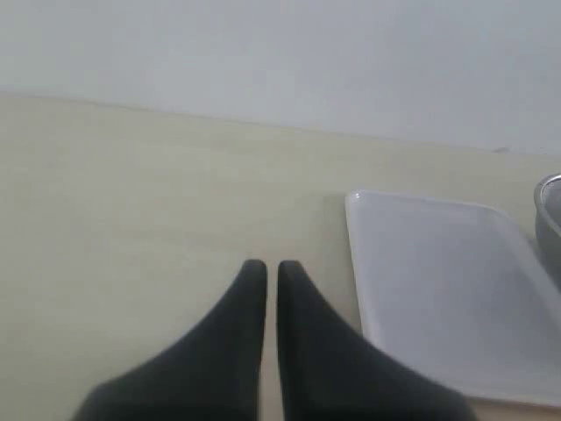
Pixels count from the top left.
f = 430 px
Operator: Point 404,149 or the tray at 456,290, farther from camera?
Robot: point 404,149
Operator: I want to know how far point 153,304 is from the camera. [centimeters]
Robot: 35.7 cm
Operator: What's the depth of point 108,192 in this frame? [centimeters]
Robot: 48.3 cm
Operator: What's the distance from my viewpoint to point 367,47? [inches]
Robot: 23.9 in
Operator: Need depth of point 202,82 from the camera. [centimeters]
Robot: 62.9 cm
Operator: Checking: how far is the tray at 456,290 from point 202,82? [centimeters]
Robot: 43.6 cm
